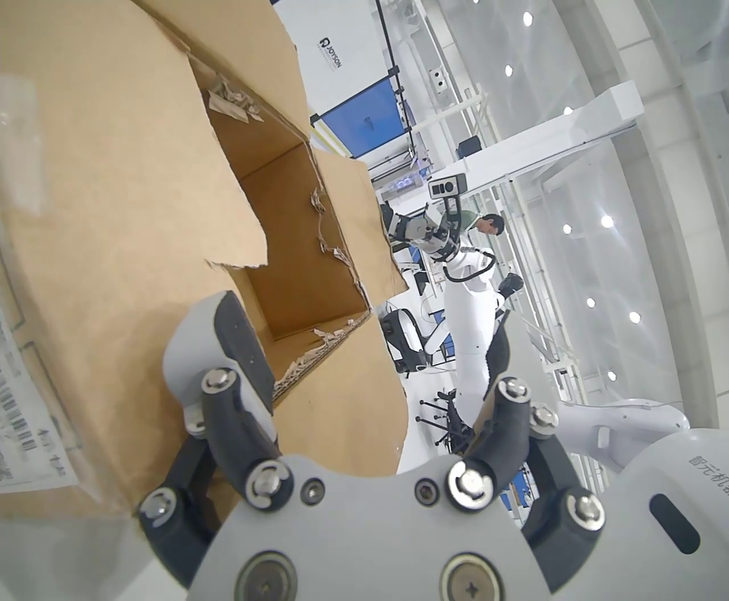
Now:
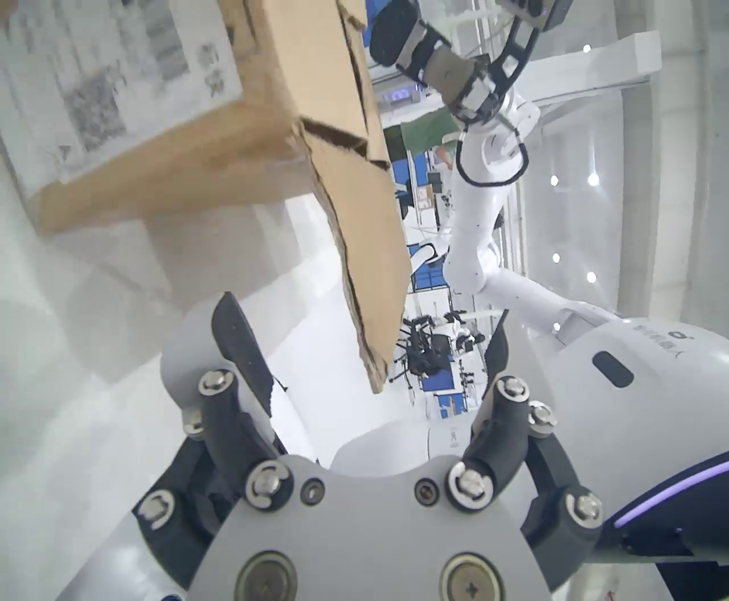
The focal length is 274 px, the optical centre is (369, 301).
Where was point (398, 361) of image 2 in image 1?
[440, 443]
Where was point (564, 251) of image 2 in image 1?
[598, 294]
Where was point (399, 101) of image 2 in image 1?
[404, 188]
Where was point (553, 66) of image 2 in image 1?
[539, 132]
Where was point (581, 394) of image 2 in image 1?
[641, 552]
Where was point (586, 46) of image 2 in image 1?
[567, 109]
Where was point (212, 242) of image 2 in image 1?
hidden
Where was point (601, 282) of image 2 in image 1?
[646, 321]
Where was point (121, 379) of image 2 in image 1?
out of view
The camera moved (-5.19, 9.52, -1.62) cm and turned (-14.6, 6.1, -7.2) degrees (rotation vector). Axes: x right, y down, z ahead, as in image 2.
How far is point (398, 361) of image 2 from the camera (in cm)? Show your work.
In image 1: (440, 443)
Lens distortion: small
Corrected for the turn = (440, 443) rotated by (14.6, -6.1, 7.2) degrees = (392, 367)
Disparity in x = 392 − 398 = -6 px, too small to triangulate
Estimated depth ≈ 382.9 cm
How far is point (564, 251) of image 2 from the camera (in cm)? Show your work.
In image 1: (598, 294)
Lens distortion: too large to triangulate
Estimated depth ≈ 530.0 cm
